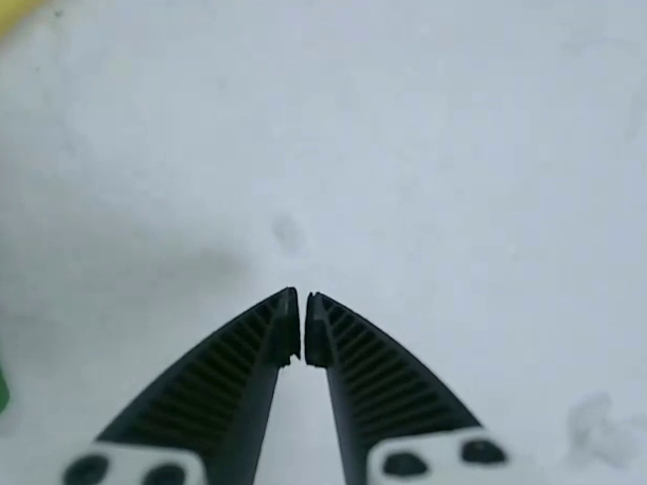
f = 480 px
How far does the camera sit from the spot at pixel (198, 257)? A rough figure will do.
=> 14 cm
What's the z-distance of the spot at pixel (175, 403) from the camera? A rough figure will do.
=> 9 cm
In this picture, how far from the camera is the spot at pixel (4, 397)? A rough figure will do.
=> 14 cm
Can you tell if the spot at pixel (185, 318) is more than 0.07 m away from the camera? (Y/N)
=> Y
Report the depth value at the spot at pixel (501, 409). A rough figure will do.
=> 17 cm
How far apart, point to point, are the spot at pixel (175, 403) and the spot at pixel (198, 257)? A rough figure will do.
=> 6 cm
